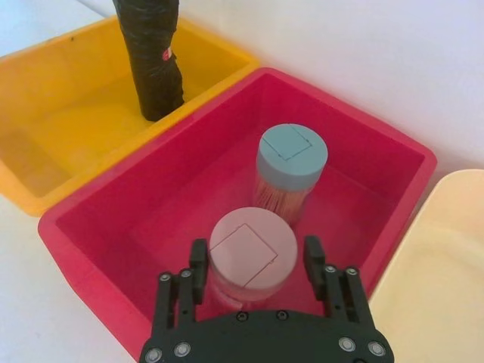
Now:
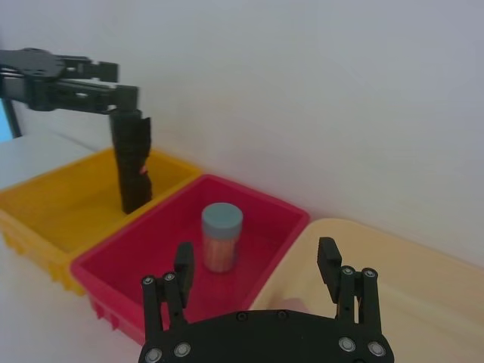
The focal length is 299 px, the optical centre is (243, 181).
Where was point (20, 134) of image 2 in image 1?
out of view
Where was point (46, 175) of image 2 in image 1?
[25, 53]
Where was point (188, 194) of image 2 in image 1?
[237, 100]
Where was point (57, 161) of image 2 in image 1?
[60, 32]
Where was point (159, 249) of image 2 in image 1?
[191, 182]
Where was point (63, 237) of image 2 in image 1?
[61, 149]
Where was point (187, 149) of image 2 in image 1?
[239, 22]
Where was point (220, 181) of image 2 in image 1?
[288, 80]
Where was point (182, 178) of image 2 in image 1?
[229, 70]
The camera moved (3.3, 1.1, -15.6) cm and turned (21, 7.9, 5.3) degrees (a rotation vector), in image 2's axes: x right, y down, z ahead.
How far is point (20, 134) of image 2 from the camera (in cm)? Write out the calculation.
Match in image 1: out of view, so can't triangulate
Depth ≈ 74.8 cm
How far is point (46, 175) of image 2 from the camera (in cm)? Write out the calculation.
Match in image 1: (25, 53)
Lens distortion: small
With the camera's turn undone = (25, 53) rotated by (-21, -7.9, -5.3) degrees = (-32, 185)
Shift in x = -32 − 46 = -78 px
Pixels from centre = -32 − 243 = -275 px
Depth = (focal length × move right − pixels from centre × move ahead) ÷ shift = (299 × 3.3 − (-275) × (-15.6)) ÷ (-78) = (986.7 − 4290) ÷ (-78) = -3303.3 ÷ (-78) = 42.4 cm
